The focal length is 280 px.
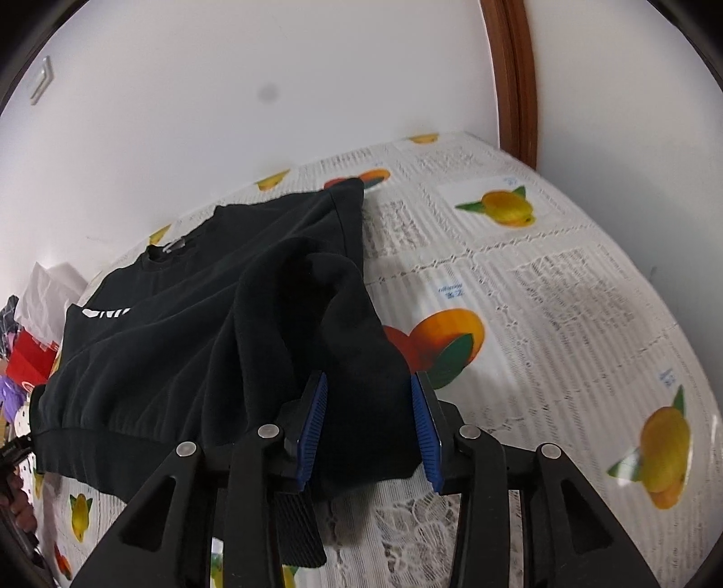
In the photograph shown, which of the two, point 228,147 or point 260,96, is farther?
point 228,147

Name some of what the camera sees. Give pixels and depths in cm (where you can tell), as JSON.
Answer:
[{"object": "sweatshirt", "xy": [190, 326], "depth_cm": 17.1}, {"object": "white lace cloth", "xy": [564, 289]}]

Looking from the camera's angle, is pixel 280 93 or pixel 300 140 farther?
pixel 300 140

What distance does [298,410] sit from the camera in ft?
0.29

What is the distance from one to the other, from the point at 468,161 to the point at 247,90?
34.0 cm

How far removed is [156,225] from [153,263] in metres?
0.20

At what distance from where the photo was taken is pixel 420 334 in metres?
0.17

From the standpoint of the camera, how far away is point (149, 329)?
16.6 cm

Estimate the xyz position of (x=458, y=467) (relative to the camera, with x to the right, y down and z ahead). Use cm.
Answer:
(2.6, 4.4, 6.5)

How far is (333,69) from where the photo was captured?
0.986ft

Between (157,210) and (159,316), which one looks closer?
(159,316)

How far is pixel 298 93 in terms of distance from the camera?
1.050 feet

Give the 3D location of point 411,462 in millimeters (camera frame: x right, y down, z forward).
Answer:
(19, 67, 106)

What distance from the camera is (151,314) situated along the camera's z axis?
21.7 centimetres

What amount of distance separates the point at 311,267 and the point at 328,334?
0.05m

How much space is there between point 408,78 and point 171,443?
52.3cm

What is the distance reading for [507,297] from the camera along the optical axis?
0.17 m

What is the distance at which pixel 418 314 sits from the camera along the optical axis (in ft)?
0.57
